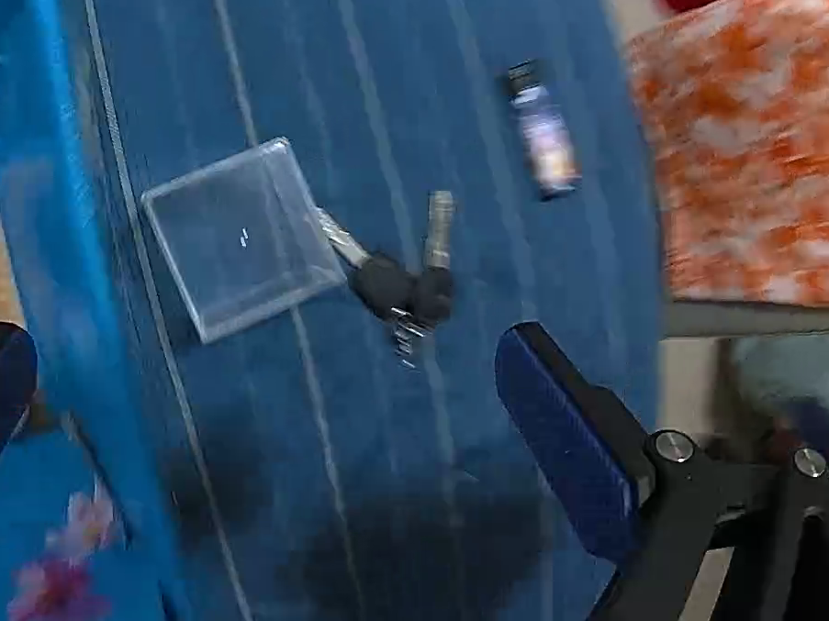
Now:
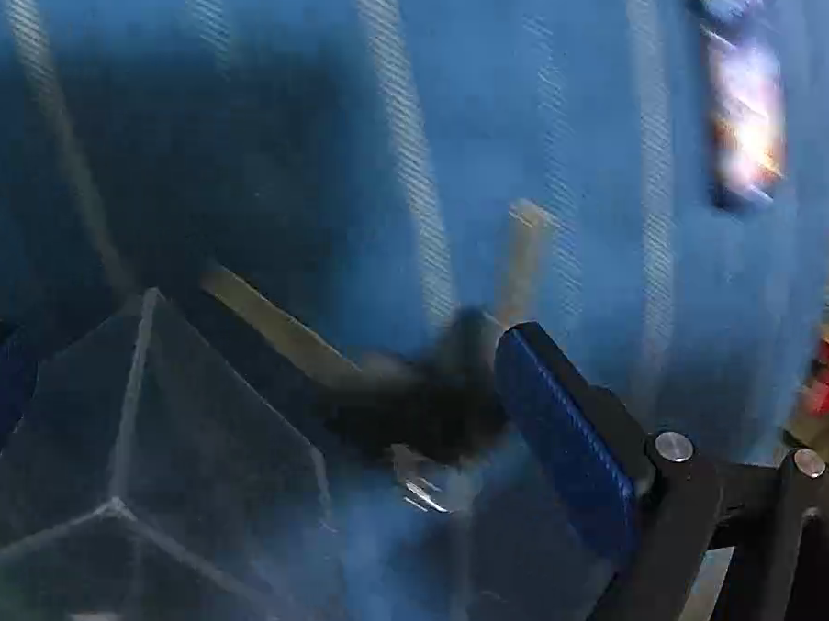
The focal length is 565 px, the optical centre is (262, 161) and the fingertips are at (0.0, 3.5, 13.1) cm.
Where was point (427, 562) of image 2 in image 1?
[419, 417]
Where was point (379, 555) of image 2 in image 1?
[390, 407]
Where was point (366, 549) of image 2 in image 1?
[383, 402]
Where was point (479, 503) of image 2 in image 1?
[440, 364]
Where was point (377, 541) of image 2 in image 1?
[388, 394]
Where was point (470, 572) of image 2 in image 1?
[447, 435]
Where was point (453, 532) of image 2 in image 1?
[432, 393]
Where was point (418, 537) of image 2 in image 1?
[411, 393]
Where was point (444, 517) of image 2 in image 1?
[422, 375]
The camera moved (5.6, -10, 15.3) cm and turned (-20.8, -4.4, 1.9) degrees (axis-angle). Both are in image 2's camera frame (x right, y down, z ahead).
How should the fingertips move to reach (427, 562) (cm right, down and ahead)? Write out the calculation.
In image 1: (419, 417)
Lens distortion: too large to triangulate
Depth ≈ 14.2 cm
Right of the camera ≈ 5.3 cm
Down from the camera ≈ 12.9 cm
Offset = (right, down, depth) − fingertips = (5.3, 12.9, 14.2) − (0.0, 3.5, 13.1) = (5.3, 9.4, 1.1) cm
If I closed now, would that point be between the fingertips? no
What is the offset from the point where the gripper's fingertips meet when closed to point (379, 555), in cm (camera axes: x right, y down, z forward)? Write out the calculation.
In image 1: (390, 407)
Lens distortion: too large to triangulate
Depth ≈ 13.9 cm
Right of the camera ≈ 3.6 cm
Down from the camera ≈ 12.0 cm
Offset = (right, down, depth) − fingertips = (3.6, 12.0, 13.9) − (0.0, 3.5, 13.1) = (3.6, 8.5, 0.8) cm
If I closed now, would that point be between the fingertips? no
